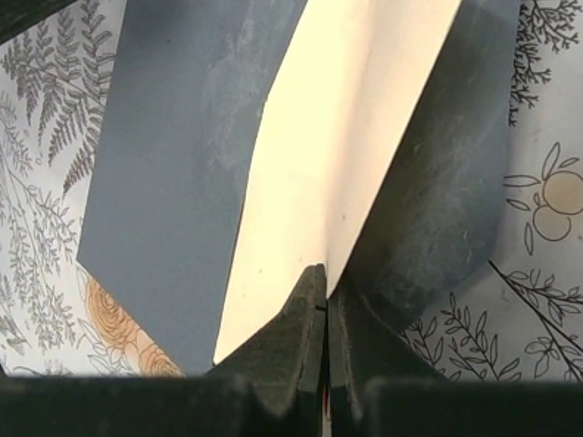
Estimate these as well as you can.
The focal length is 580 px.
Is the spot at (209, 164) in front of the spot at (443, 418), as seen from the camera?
Nope
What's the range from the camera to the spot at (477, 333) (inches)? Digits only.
5.6
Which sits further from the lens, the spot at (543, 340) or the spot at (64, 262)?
spot at (64, 262)
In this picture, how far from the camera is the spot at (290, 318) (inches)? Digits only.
4.2
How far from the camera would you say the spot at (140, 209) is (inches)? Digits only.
9.1
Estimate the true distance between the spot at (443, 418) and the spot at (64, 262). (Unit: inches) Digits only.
10.6
